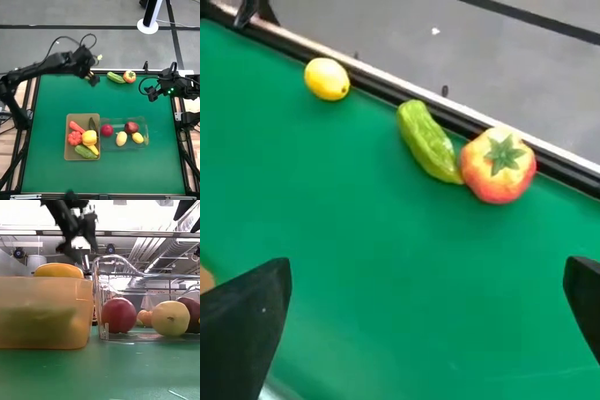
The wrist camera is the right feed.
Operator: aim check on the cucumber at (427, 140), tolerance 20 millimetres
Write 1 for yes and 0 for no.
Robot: 0
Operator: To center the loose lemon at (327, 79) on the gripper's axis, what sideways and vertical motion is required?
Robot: 107 millimetres left; 43 millimetres up
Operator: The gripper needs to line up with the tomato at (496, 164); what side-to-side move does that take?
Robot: 89 millimetres right
